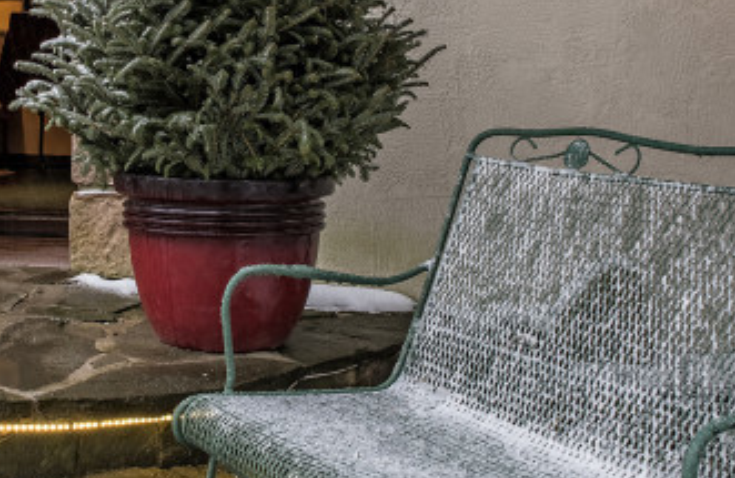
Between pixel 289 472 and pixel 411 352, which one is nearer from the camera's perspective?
pixel 289 472

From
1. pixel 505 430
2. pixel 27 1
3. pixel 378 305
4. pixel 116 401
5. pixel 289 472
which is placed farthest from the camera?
pixel 27 1

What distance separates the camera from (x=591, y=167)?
4699 mm

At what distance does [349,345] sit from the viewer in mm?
3603

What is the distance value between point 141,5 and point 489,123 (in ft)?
5.72

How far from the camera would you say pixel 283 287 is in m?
3.41

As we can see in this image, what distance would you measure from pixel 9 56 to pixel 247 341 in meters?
6.38

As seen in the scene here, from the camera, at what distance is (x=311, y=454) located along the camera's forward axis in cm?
192

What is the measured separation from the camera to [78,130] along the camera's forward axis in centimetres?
332

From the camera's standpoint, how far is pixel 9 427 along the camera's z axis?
286cm

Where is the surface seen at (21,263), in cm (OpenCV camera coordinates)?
(-146, 11, 504)

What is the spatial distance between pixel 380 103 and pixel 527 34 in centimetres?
128

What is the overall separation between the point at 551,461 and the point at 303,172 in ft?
4.77

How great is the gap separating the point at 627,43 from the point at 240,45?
1861mm

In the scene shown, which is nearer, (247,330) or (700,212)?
(700,212)

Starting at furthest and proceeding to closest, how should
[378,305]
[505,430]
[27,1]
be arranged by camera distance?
1. [27,1]
2. [378,305]
3. [505,430]

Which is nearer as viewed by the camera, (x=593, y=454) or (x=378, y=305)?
(x=593, y=454)

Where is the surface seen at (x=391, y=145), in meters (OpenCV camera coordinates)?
(0.09, -0.34, 4.53)

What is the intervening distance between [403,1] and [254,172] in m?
1.44

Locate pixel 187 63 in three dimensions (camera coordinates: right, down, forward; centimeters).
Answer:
(-48, -47, 323)

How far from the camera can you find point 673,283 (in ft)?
6.69

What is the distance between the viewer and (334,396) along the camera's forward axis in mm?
2344

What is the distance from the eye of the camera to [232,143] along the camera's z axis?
10.6ft
